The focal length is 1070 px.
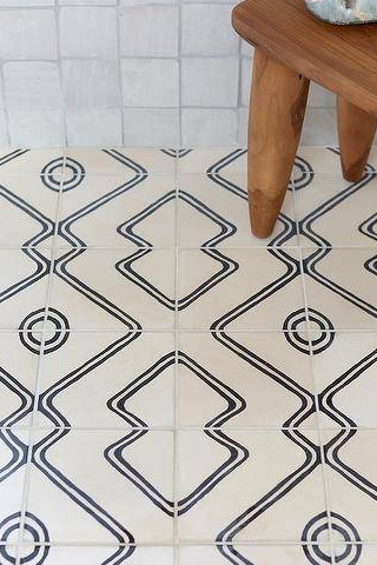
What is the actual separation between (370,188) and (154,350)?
1.90ft

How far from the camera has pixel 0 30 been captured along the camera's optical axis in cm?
197

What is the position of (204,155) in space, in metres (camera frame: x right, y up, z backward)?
(0.03, 0.25, -2.11)

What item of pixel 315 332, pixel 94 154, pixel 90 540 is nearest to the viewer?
pixel 90 540

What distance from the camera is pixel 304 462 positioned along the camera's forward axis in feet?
5.09

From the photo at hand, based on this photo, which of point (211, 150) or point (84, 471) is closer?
point (84, 471)

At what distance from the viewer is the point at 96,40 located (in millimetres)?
1975

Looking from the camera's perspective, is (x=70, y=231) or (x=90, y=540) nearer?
(x=90, y=540)

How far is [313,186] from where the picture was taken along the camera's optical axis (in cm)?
203

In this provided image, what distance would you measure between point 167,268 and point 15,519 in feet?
1.83

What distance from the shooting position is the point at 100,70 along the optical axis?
6.61ft

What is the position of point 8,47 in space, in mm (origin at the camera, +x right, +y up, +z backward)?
(-335, 439, -1990)

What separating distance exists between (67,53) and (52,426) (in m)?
0.76

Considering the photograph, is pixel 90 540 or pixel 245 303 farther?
pixel 245 303

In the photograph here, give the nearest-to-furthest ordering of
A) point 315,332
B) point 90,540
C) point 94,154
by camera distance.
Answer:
point 90,540 → point 315,332 → point 94,154

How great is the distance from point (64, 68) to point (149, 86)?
16 centimetres

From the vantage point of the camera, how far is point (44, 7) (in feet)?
6.36

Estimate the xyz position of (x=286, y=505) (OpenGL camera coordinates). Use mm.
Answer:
(137, -311, -1500)

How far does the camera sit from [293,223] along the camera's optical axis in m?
1.95

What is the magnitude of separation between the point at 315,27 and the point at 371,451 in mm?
643

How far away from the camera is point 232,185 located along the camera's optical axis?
2.04 m

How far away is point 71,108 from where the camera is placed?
207 centimetres

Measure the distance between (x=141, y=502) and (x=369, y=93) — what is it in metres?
0.66
